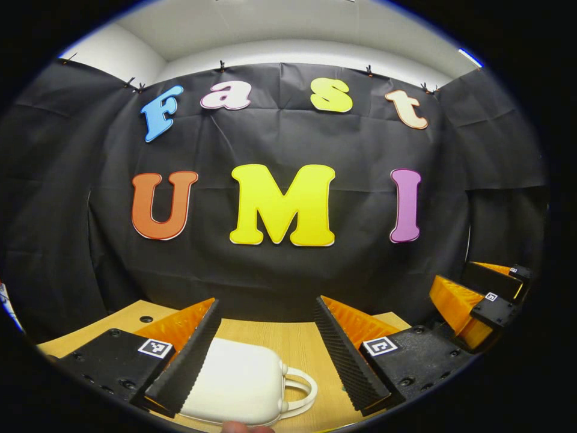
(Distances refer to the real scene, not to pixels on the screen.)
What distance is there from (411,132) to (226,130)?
0.772 meters

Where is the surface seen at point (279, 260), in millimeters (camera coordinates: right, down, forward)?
(-25, 153, 568)

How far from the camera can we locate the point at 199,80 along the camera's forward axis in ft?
1.962

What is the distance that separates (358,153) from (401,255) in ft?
1.436

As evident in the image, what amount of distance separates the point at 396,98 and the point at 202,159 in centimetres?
93.5

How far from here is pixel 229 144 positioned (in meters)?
0.580

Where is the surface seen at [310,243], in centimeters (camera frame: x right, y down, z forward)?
(6.8, 9.4, 57.4)

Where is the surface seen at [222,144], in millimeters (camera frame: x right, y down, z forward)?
(-219, -283, 581)

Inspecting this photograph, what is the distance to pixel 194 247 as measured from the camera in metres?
0.562

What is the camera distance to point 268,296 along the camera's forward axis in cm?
56.7

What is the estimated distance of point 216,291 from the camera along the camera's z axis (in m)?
0.557

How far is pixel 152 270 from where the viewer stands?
1.791ft

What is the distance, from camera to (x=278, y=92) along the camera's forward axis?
0.602 metres

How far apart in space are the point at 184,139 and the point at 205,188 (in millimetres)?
256

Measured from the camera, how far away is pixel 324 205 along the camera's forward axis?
58.2cm

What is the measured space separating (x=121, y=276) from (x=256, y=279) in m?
0.612

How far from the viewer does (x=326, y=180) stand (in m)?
0.585

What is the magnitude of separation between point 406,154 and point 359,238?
1.441 ft
